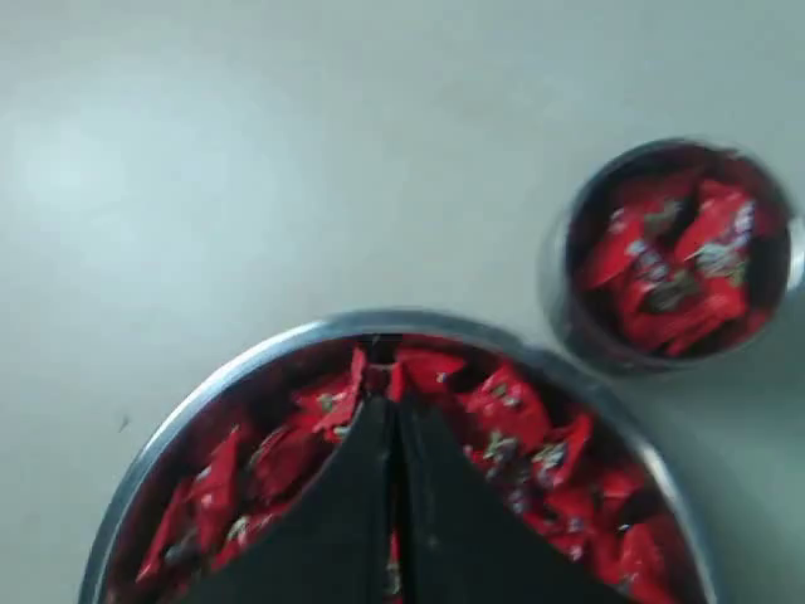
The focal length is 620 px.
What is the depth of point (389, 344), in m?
0.245
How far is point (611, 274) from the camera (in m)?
0.193
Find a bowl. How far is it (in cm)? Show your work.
Pixel: (585, 321)
Edges: (637, 147), (703, 360)
Size in the image = √((703 - 637)² + (360 - 147)²) = 223 px
True size ≈ 6.5 cm
Depth = focal length · true size / size in the image = 620 · 6.5 / 223 = 18.1 cm
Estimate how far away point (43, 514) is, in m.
0.283
